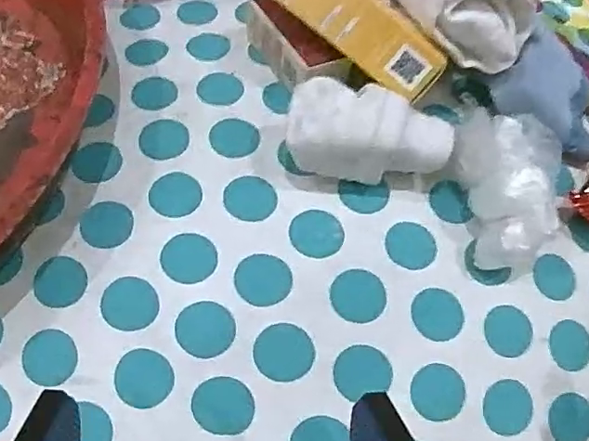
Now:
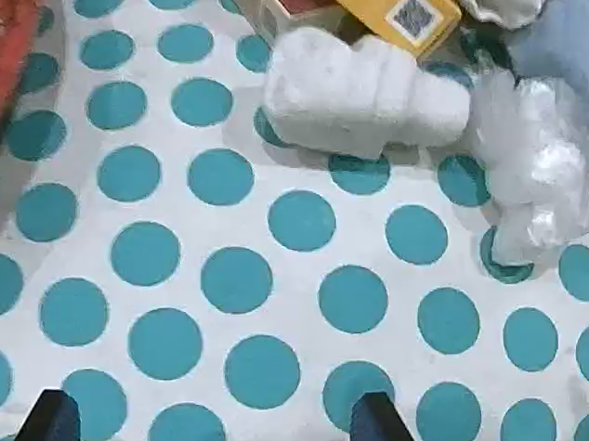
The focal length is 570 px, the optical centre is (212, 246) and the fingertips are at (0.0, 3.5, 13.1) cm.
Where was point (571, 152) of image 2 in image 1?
[536, 173]
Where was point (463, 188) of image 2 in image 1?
[449, 208]
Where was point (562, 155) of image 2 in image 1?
[528, 175]
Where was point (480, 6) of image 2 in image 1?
[464, 55]
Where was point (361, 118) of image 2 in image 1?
[363, 150]
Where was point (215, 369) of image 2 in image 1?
[245, 349]
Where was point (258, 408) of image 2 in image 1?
[280, 381]
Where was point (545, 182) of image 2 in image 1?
[515, 198]
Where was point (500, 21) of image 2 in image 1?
[482, 68]
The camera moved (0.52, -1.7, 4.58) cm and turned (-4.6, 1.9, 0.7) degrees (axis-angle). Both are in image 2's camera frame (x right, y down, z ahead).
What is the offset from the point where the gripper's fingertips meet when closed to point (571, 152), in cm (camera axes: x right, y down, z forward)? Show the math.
In image 1: (536, 173)
Lens distortion: too large to triangulate
Estimated depth ≈ 17.1 cm
Right of the camera ≈ 12.7 cm
Down from the camera ≈ -3.3 cm
From the fingertips = (right, down, depth) − fingertips = (12.7, -3.3, 17.1) − (0.0, 3.5, 13.1) = (12.7, -6.8, 4.0) cm
If I closed now, would that point be between the fingertips? no
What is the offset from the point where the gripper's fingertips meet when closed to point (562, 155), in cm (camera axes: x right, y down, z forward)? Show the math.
In image 1: (528, 175)
Lens distortion: too large to triangulate
Estimated depth ≈ 17.1 cm
Right of the camera ≈ 12.3 cm
Down from the camera ≈ -3.2 cm
From the fingertips = (right, down, depth) − fingertips = (12.3, -3.2, 17.1) − (0.0, 3.5, 13.1) = (12.3, -6.7, 4.0) cm
If I closed now, would that point be between the fingertips? no
